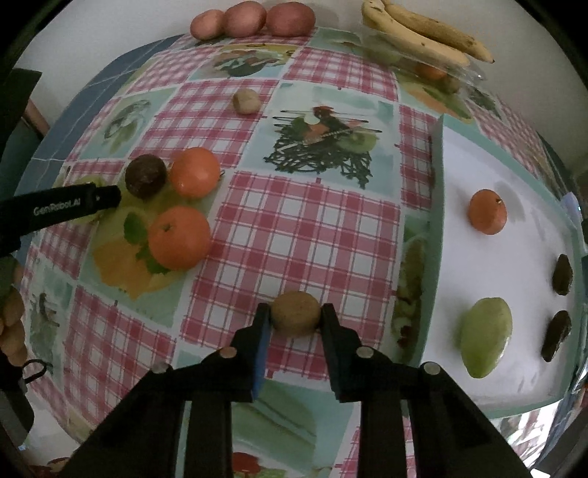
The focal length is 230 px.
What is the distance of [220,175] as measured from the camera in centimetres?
15.6

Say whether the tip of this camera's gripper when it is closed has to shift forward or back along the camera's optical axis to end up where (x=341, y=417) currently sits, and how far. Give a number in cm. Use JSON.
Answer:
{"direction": "back", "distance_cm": 1.9}

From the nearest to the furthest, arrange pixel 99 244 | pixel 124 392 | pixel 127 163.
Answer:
pixel 124 392
pixel 99 244
pixel 127 163

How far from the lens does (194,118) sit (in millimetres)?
176

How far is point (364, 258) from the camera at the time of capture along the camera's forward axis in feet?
0.455

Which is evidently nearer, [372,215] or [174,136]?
[372,215]

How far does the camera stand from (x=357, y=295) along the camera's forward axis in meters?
0.133

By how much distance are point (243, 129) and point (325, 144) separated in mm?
71

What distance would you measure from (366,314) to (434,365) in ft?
0.214

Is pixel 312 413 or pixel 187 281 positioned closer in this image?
pixel 312 413

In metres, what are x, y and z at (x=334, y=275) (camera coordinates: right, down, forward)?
(0.025, 0.014, 0.136)

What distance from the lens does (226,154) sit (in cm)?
16.2

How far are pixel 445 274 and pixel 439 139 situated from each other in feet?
0.347

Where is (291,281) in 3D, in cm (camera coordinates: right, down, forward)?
(-0.1, 1.7, 13.5)

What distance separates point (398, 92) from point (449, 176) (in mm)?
116

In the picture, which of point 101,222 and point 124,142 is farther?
point 124,142

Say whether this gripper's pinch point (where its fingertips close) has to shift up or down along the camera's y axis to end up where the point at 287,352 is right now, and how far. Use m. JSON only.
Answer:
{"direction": "down", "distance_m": 0.022}

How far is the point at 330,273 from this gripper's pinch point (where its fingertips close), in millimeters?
33

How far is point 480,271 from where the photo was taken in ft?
0.427

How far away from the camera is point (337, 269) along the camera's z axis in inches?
5.39

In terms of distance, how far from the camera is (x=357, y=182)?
0.154 metres

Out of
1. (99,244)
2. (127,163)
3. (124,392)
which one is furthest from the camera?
(127,163)

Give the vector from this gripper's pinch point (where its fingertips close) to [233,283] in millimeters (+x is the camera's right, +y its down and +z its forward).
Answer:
(-37, -18, 5)

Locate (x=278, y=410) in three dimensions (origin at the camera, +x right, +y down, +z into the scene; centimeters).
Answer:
(-0.9, 9.5, 11.2)

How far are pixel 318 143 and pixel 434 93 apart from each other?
202 millimetres

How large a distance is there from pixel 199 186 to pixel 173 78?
0.226m

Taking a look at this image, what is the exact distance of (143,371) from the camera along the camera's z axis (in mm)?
115
